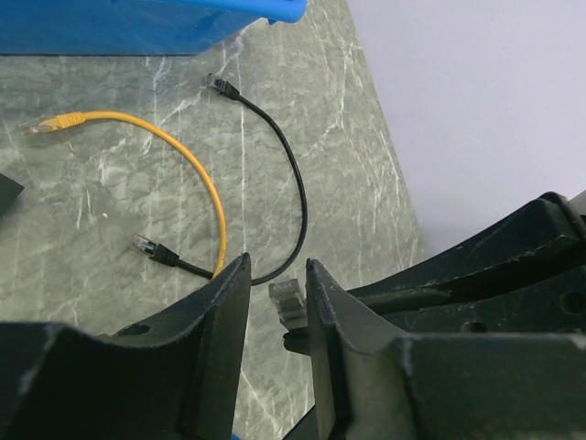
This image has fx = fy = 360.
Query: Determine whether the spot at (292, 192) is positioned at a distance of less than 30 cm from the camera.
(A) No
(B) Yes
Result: A
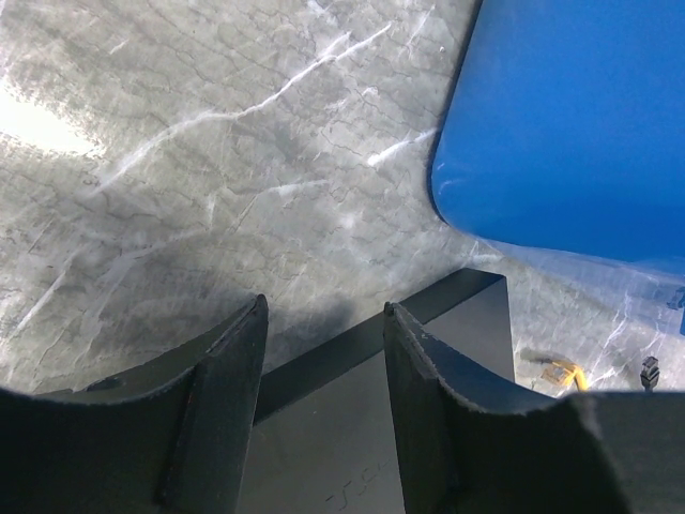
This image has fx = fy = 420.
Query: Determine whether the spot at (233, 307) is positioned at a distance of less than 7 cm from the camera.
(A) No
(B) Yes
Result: A
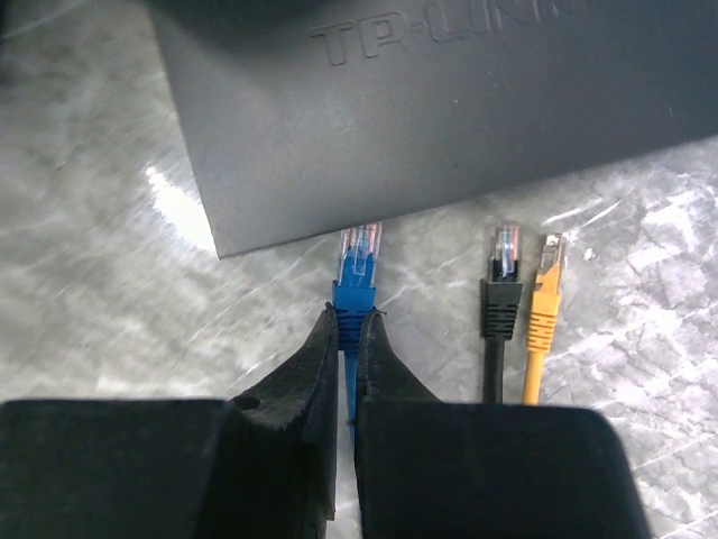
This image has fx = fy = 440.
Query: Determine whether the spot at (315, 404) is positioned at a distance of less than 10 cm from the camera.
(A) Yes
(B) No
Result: A
